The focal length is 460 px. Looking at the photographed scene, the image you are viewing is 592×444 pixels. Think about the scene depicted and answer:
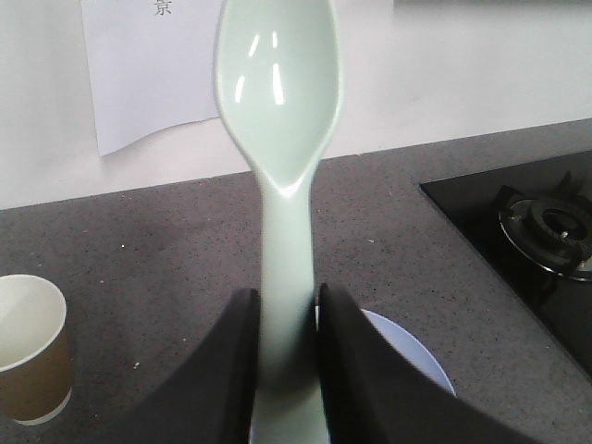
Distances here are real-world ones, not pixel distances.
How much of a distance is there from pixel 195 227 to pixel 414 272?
310mm

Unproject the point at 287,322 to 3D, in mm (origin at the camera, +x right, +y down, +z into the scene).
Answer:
(0, 27, 102)

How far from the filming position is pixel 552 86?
2.981 feet

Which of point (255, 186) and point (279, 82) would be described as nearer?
point (279, 82)

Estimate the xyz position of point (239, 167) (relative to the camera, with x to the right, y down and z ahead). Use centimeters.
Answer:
(-7.5, -5.5, 72.7)

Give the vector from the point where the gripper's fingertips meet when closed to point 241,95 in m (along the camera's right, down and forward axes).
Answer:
(-0.012, -0.059, 0.004)

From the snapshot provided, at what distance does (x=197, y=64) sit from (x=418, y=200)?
407 mm

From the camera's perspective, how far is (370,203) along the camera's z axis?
72.1cm

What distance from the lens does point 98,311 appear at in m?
0.520

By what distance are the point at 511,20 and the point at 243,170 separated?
0.501 meters

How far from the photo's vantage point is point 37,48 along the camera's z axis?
497 millimetres

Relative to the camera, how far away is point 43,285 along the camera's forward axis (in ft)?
1.298

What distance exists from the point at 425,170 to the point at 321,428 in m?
0.737

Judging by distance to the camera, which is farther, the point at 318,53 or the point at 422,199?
the point at 422,199

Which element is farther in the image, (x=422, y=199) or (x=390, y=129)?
(x=390, y=129)

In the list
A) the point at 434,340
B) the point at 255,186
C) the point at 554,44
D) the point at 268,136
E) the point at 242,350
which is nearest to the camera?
the point at 242,350

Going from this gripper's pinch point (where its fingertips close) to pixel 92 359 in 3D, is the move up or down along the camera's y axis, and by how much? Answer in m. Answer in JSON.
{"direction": "down", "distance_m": 0.133}

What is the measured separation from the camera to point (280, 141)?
0.400ft

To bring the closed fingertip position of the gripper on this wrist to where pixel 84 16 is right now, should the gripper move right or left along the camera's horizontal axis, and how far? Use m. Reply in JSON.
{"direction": "left", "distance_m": 0.199}

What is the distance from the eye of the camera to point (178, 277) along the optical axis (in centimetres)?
57.0

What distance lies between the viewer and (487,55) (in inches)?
30.59

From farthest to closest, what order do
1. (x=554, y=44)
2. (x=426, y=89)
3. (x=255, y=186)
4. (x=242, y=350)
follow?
(x=554, y=44) > (x=426, y=89) > (x=255, y=186) > (x=242, y=350)

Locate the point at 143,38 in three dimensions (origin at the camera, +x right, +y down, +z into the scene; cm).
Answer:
(-15.7, -18.1, 50.6)

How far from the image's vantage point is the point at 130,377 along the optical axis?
1.538 ft

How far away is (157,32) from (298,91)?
44.4cm

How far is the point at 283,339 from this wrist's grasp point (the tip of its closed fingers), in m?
0.021

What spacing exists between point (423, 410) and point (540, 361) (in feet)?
1.924
